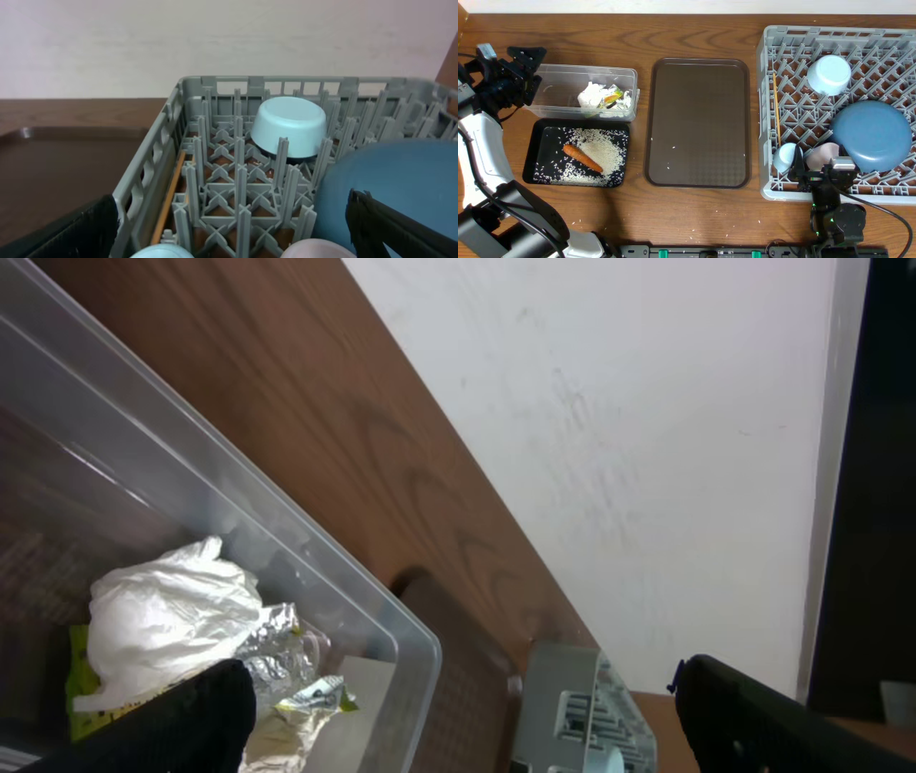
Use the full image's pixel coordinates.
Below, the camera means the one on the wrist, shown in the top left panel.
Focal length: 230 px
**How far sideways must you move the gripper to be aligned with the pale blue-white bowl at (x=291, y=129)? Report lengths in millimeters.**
84 mm to the right.

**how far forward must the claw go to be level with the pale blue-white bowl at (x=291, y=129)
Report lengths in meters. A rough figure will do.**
0.21 m.

